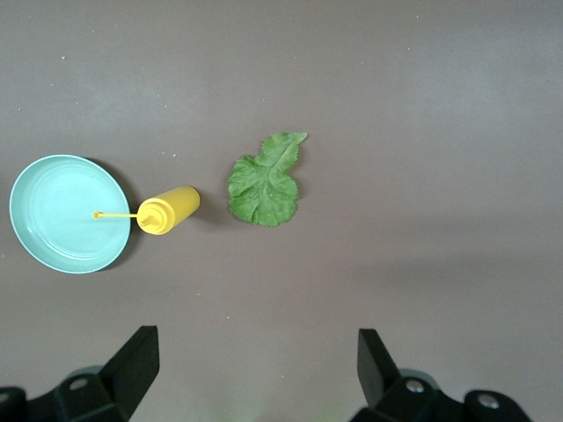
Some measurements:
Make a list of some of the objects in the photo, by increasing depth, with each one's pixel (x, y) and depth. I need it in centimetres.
yellow squeeze bottle: [160, 214]; 41.8 cm
green lettuce leaf: [261, 190]; 54.9 cm
light blue plate: [54, 200]; 56.5 cm

